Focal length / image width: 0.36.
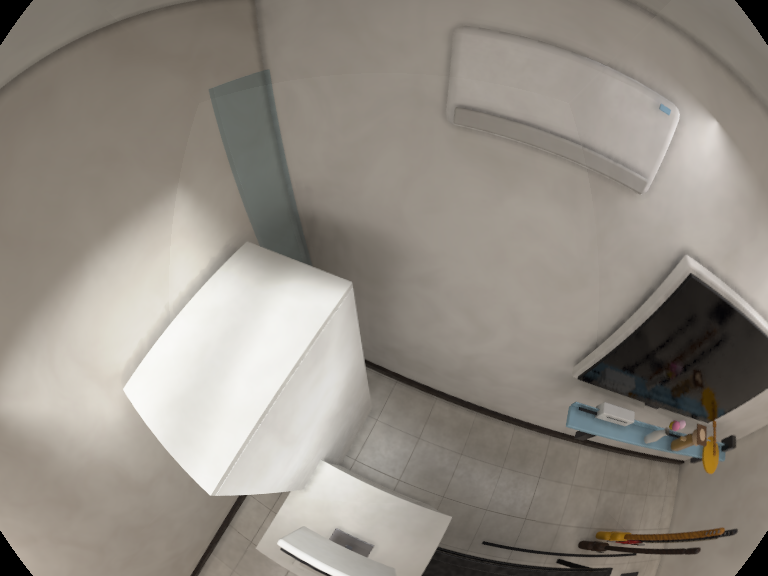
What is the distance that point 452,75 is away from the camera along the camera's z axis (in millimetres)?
651

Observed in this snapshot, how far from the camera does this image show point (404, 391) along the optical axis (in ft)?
8.662

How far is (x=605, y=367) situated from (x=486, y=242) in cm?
98.0

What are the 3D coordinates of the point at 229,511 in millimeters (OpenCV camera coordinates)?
(-1467, 2123, 1684)

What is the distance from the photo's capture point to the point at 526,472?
201.8 cm

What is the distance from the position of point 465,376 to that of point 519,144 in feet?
5.930

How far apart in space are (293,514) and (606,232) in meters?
2.191

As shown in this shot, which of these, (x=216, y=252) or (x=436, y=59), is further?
(x=216, y=252)

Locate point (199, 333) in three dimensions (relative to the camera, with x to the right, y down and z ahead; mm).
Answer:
(-705, 174, 872)

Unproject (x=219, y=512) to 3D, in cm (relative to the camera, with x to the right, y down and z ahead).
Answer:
(-147.0, 200.6, 153.9)

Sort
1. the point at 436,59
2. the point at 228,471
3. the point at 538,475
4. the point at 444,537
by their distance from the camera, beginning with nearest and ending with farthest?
the point at 228,471
the point at 436,59
the point at 444,537
the point at 538,475

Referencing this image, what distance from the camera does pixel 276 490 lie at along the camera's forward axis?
964 mm

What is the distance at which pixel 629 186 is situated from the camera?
1.890 feet

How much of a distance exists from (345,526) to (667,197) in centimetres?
223.5

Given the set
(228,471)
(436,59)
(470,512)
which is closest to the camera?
(228,471)

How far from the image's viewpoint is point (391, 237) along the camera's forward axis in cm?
135.0

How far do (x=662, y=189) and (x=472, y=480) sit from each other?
2.615 m

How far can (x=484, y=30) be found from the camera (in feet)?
1.640

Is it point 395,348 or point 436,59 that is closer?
point 436,59

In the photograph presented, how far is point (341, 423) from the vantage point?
163.1 centimetres

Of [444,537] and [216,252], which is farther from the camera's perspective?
[444,537]

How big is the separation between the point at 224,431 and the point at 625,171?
4.830 feet

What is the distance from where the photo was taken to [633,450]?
1818 millimetres
